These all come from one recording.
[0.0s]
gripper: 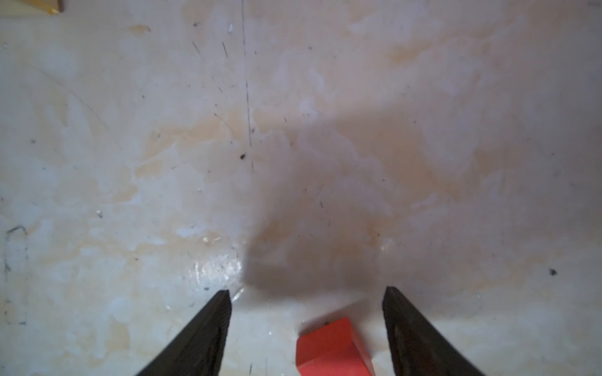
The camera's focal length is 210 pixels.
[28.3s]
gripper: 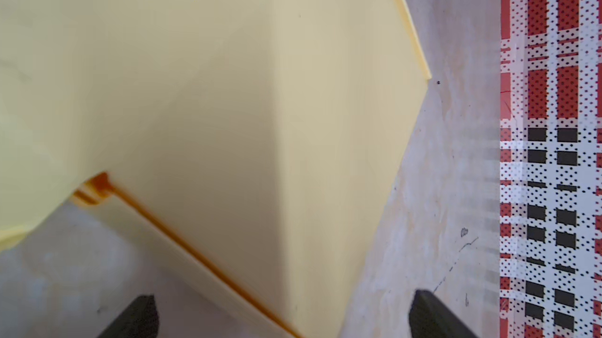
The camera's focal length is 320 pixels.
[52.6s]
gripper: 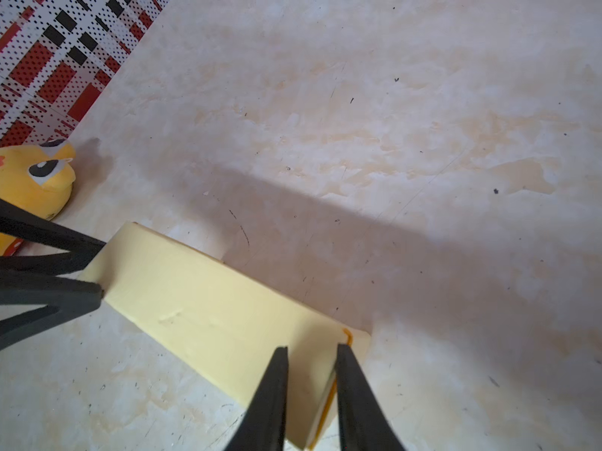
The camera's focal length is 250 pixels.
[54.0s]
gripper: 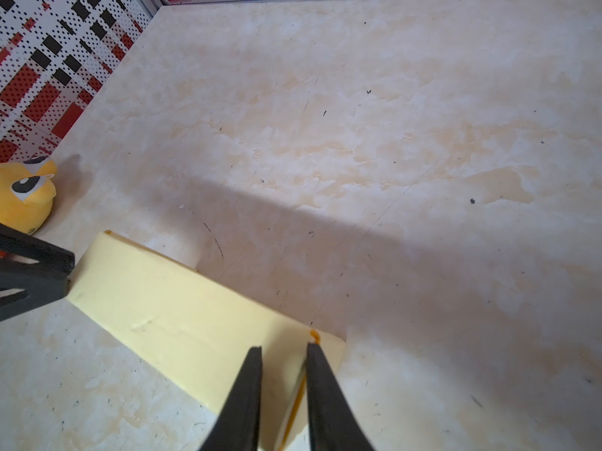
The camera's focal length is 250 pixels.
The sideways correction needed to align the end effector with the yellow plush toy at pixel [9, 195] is 32 centimetres to the left.
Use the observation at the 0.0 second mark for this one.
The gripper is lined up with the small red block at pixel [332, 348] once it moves 1 centimetre to the right and 2 centimetres down.
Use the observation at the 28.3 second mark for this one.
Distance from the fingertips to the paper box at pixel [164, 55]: 8 centimetres.
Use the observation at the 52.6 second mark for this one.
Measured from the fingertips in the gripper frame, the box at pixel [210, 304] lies 5 centimetres to the left, 0 centimetres up and 3 centimetres forward.
